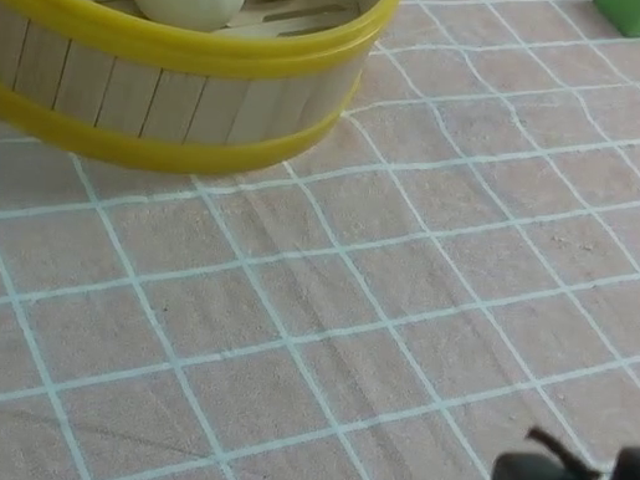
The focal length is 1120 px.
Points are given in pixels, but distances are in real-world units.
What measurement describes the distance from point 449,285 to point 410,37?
0.173 meters

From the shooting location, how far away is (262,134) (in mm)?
474

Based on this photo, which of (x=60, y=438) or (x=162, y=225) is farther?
(x=162, y=225)

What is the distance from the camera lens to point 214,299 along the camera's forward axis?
0.435m

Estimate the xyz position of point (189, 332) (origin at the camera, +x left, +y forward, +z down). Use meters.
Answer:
(0.048, 0.417, 0.035)

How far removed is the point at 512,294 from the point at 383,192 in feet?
0.233

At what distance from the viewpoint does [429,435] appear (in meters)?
0.433

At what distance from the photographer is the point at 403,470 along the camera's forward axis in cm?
41.7

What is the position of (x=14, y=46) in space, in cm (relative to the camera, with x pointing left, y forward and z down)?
(12.0, 43.3, -7.7)

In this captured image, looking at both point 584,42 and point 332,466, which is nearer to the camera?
point 332,466

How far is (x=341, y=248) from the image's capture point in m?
0.481

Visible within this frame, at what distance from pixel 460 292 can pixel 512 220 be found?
0.061 m

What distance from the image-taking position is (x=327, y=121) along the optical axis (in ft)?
1.656

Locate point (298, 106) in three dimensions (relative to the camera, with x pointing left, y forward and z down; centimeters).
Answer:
(0.9, 47.3, -5.6)

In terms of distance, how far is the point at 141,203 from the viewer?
451mm

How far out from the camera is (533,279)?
51.0cm

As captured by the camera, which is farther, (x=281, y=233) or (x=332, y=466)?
(x=281, y=233)

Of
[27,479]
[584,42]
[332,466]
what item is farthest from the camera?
[584,42]

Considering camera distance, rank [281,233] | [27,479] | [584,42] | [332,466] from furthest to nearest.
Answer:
[584,42]
[281,233]
[332,466]
[27,479]

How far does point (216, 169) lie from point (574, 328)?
6.52 inches

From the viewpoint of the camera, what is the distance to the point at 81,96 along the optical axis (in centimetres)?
43.7

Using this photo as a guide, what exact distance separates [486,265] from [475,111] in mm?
108

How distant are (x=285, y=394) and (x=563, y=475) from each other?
31.1cm
